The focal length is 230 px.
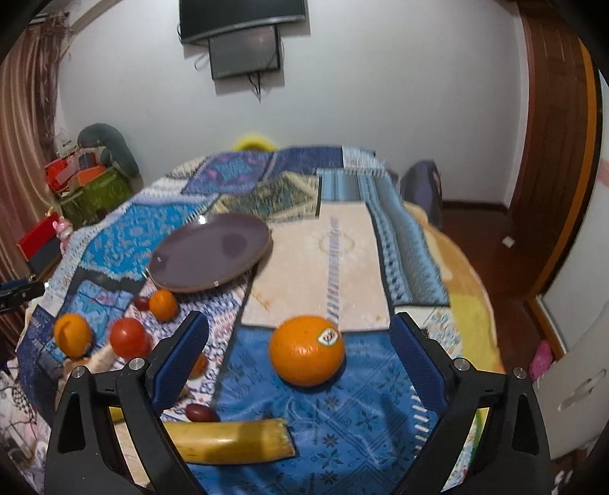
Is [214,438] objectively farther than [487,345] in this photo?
No

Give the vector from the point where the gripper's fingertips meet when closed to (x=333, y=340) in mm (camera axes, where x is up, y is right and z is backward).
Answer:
(-38, 29, -58)

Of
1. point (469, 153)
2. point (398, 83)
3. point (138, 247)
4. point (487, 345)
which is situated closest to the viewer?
point (487, 345)

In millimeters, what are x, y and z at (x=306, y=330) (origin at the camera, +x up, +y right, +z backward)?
(-65, 8, -191)

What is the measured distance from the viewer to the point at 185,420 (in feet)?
0.504

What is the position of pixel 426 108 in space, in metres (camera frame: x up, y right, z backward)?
(0.909, 0.810, -1.119)

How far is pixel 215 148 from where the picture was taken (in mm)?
1339

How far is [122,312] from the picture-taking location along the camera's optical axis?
0.837 feet

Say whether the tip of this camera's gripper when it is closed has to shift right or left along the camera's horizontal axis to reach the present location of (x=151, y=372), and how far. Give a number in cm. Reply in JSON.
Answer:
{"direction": "left", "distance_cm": 4.9}

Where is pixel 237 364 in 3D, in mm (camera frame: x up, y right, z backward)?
(-109, -59, -207)

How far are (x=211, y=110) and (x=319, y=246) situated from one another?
52.05 inches

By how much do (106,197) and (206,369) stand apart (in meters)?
1.616

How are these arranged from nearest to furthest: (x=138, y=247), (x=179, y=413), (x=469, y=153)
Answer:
(x=179, y=413), (x=138, y=247), (x=469, y=153)

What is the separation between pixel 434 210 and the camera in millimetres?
1218

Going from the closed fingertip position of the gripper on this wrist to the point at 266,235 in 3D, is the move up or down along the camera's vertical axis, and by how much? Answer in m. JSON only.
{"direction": "up", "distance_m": 0.062}

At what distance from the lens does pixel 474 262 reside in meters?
1.112

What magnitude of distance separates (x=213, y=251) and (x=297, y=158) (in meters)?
0.403

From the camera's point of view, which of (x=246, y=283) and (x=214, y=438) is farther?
(x=246, y=283)

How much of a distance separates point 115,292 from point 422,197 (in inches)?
56.02

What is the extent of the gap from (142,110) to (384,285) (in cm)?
174.0

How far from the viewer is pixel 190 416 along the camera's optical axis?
150 millimetres

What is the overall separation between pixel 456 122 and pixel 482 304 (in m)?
1.516

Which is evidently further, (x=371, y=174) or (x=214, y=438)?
(x=371, y=174)

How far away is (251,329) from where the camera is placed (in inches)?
9.50

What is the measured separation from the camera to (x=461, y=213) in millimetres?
1510

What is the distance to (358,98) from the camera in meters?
1.135

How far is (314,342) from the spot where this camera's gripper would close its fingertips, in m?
0.066
